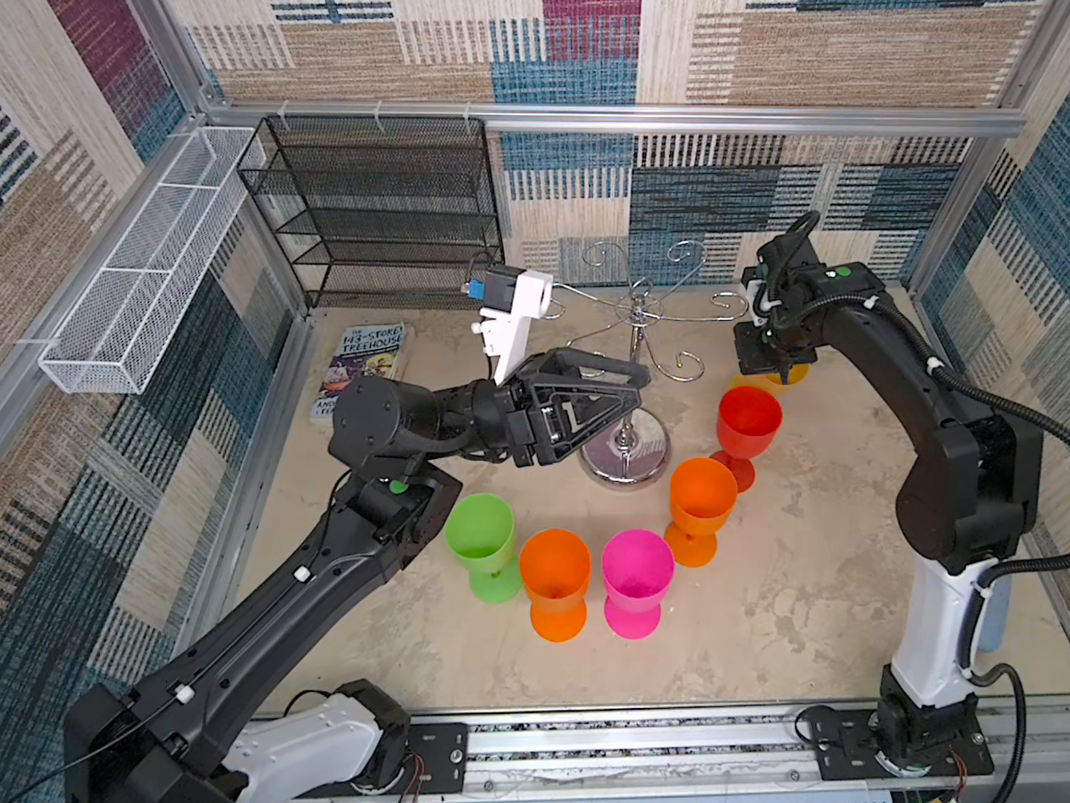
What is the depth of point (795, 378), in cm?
92.7
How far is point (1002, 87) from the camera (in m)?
0.964
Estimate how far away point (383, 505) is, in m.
0.513
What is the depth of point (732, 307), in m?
0.743
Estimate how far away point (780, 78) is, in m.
0.955
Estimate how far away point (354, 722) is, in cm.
61.6
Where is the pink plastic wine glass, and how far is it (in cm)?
(636, 573), 79.7 cm
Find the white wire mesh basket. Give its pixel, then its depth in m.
(104, 343), 0.711 m
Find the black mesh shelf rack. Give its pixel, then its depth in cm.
(403, 211), 112.4 cm
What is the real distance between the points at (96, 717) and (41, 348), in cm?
41.6
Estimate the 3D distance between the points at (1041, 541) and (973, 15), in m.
0.762
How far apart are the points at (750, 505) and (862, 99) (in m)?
0.644
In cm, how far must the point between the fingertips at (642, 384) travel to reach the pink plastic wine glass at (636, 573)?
39.0
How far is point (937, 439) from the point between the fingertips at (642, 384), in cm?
24.6
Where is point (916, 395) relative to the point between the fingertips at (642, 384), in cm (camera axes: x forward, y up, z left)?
6.9, -1.3, -24.8
